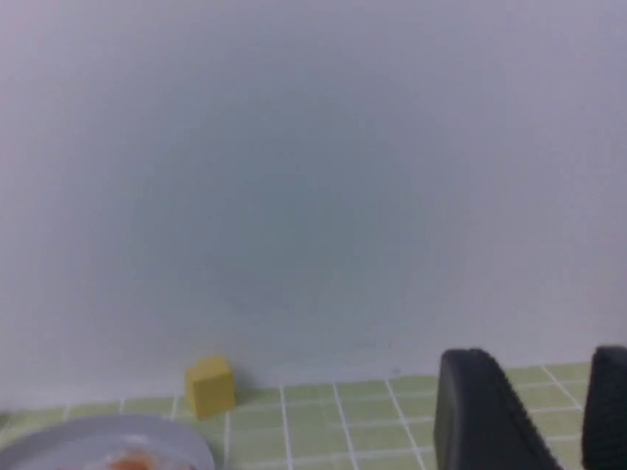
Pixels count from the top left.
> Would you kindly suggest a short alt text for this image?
Robot gripper over a checked tabletop
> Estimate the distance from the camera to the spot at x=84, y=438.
529 millimeters
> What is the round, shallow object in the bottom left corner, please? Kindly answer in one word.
Plate
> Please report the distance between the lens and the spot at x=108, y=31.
520 millimeters
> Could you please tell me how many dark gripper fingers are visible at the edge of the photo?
There are two dark gripper fingers visible.
